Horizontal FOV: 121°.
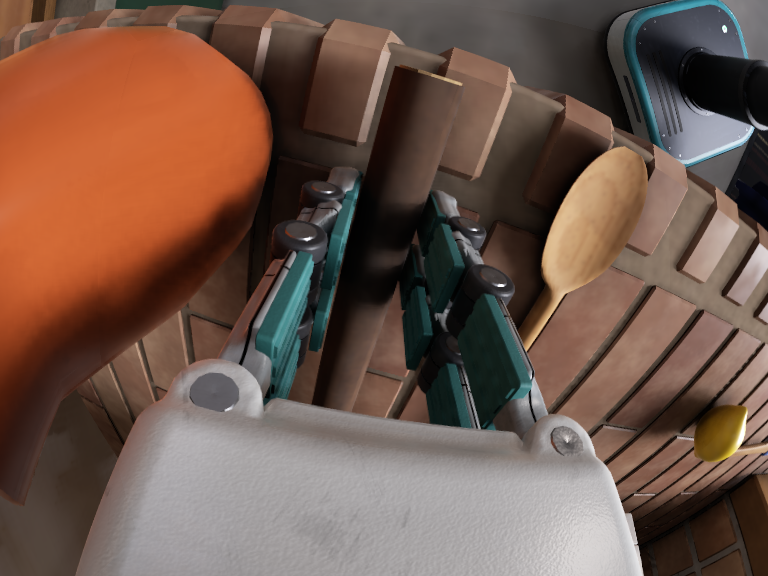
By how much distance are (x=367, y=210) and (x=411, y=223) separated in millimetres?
18

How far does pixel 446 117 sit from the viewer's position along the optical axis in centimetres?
11.6

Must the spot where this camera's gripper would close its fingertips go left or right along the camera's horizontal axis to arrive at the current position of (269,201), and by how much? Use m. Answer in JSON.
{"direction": "left", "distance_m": 0.060}

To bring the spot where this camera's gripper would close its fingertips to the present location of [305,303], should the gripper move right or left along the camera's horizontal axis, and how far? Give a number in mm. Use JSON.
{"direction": "left", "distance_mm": 19}

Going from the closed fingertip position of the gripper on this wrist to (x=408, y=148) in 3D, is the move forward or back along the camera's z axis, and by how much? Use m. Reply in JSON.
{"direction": "back", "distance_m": 0.028}

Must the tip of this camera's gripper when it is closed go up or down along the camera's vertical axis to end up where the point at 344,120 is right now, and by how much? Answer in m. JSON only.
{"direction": "up", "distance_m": 0.060}

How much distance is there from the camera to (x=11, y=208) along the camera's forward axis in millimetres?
41

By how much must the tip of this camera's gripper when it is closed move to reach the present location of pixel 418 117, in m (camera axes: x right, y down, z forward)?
(0.013, -0.042, -0.034)

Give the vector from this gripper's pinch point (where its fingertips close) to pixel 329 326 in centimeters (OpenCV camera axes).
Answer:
(-2.6, 3.6, 3.5)

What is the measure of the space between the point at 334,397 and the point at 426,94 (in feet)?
0.534

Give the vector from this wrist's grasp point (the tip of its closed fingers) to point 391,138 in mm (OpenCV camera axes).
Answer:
(4, -36, -27)

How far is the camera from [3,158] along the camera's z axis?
0.039m

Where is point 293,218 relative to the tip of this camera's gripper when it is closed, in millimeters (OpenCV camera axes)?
(-46, -21, 38)

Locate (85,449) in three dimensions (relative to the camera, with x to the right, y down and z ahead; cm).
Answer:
(-70.9, 38.4, 60.0)

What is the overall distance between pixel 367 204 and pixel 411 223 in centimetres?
1.9

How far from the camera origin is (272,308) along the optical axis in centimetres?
6.9

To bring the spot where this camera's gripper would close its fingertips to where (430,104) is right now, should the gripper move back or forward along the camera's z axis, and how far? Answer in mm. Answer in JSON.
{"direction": "back", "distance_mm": 37}

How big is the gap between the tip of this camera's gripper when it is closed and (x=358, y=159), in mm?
51

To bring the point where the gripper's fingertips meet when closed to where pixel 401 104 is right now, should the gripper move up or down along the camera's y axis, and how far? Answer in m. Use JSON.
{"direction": "up", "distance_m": 0.046}

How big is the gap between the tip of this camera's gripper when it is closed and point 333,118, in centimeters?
6.6
